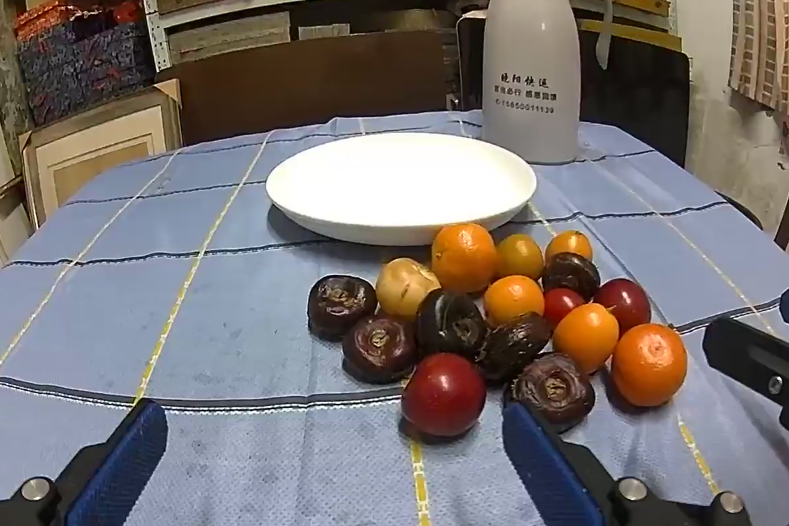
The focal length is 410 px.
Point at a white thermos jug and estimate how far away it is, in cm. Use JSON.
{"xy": [531, 88], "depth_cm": 41.6}
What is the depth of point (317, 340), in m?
0.250
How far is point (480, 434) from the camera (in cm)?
18.2
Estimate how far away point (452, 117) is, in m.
0.644
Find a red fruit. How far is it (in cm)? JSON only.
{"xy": [445, 392], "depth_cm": 16.8}
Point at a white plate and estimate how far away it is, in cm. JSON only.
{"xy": [386, 187], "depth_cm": 41.6}
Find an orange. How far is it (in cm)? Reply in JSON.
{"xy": [649, 366], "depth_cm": 15.9}
